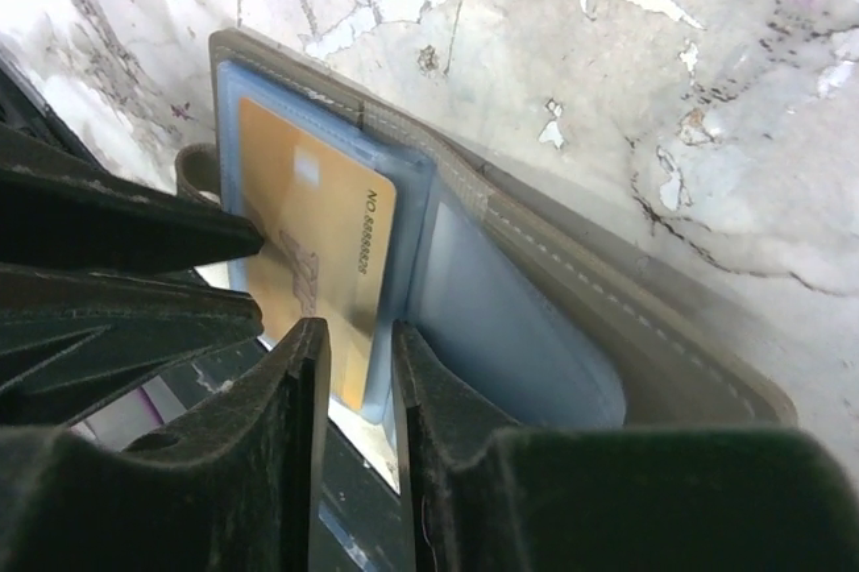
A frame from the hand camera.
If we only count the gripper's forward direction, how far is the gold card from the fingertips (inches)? 0.9 inches
